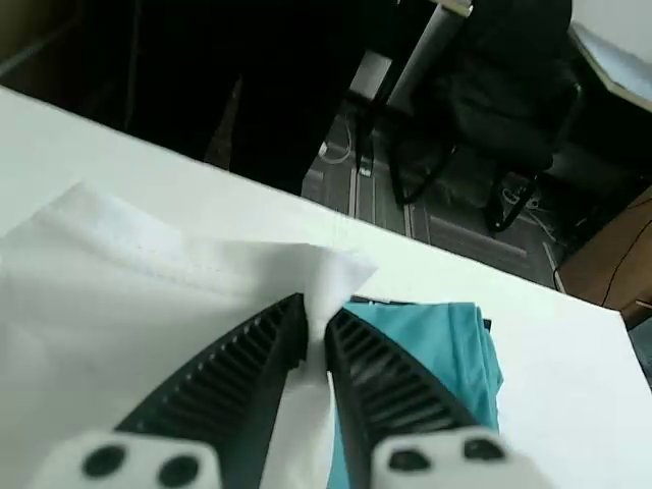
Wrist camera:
1. Estimate the camera's range to the folded teal shirt at x=427, y=340. (in millimeters) Reply in plain English.
Roughly 333 mm from the viewpoint.
2. Tell me if the spot at pixel x=637, y=292 is beyond 3000 mm from the camera. Return a boolean.
False
3. Is the distance from the camera to the spot at pixel x=46, y=473 greater than the distance to the spot at pixel x=521, y=50? Return a boolean.
False
4. how far away is the spot at pixel x=636, y=271 from the camera in this shot
(in millimeters) Reply in plain English.
That's 1410 mm.
